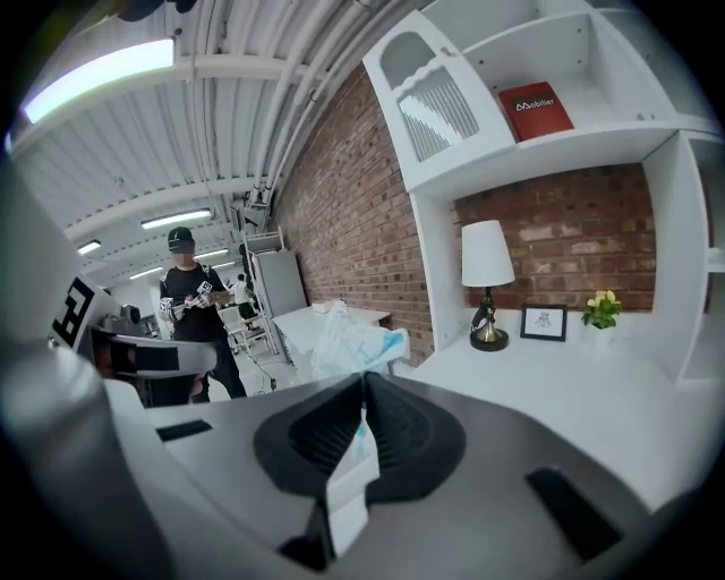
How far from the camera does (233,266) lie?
4.51 m

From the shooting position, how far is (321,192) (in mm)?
1482

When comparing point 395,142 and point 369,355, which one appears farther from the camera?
point 395,142

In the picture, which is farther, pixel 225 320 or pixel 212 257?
pixel 212 257

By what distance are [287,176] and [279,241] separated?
119.0 centimetres

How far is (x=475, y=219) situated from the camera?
1.937ft

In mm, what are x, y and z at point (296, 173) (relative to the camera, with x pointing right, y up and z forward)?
(-857, 1477, 1867)

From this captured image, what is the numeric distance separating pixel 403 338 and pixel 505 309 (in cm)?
64.6

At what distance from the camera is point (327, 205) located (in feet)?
4.76

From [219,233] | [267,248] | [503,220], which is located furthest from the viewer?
[219,233]

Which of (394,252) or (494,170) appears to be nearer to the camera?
(494,170)

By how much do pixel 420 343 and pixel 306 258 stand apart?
179.2cm

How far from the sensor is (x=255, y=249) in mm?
2655

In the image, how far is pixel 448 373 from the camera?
421 mm

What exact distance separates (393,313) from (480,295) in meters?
0.58

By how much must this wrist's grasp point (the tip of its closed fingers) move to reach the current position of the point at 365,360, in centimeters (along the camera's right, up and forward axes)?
(0.8, 0.2, 1.0)

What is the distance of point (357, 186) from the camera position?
1.08 metres

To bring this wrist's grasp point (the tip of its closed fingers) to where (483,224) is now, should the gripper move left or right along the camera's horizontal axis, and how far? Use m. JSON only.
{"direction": "right", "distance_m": 0.336}

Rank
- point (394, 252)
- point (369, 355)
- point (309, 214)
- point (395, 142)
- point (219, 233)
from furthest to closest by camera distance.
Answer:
point (219, 233) > point (309, 214) > point (394, 252) > point (395, 142) > point (369, 355)

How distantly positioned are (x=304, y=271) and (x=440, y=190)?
2215mm

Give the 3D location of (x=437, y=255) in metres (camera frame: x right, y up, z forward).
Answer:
(0.239, 0.109, 0.520)

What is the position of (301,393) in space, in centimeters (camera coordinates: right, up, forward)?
(-3.0, -5.1, 7.4)

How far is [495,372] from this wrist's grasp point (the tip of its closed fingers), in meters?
0.47

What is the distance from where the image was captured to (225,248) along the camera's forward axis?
4328mm

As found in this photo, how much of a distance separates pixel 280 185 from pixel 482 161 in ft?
9.99

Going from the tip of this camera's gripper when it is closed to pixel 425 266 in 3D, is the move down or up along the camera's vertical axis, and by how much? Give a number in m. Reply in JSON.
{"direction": "up", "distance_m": 0.121}

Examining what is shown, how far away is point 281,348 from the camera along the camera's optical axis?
7.920 feet
